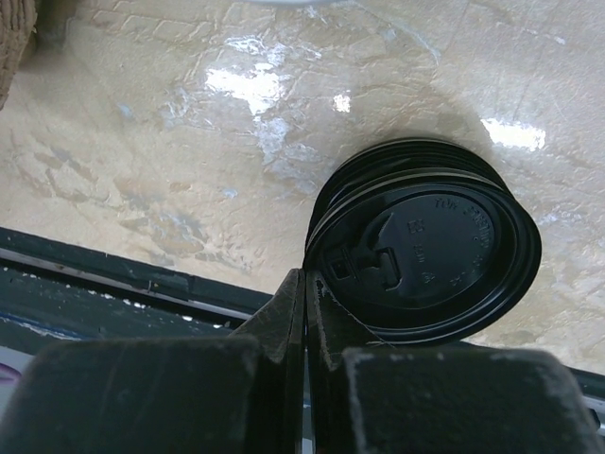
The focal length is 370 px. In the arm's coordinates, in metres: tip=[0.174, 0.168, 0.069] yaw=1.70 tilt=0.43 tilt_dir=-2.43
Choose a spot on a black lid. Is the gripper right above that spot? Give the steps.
Black lid: at (424, 247)
Spot straight below the gripper: (314, 260)
Error right in the image ≈ 0.045 m
Error up in the image ≈ 0.004 m
Image right, in the arm's axes = (cos(yaw), sin(yaw)) = (cos(1.70), sin(1.70)) = (-0.129, 0.992)
Image up, in the arm's axes = (-sin(yaw), cos(yaw)) = (-0.992, -0.129)
Move = error right · image right + error up · image up = 0.045 · (-0.129, 0.992) + 0.004 · (-0.992, -0.129) = (-0.010, 0.044) m
Goal = tip + move = (0.174, 0.168) + (-0.010, 0.044) = (0.164, 0.212) m
Length of the move = √((-0.010)² + 0.044²) = 0.045 m
Lined up (within 0.02 m)? 0.045 ≥ 0.02, so no
